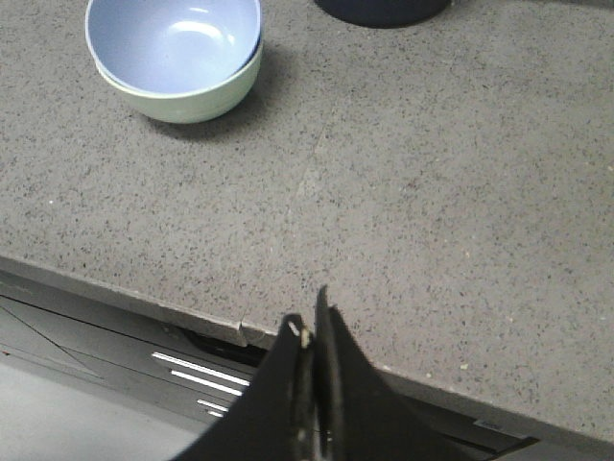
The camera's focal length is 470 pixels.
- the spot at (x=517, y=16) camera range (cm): 47.7
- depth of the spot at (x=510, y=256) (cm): 33.0
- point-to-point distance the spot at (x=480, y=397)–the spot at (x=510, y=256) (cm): 10.1
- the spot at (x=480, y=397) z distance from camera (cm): 27.9
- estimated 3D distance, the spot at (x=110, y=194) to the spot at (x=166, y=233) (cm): 6.1
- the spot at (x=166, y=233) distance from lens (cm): 34.7
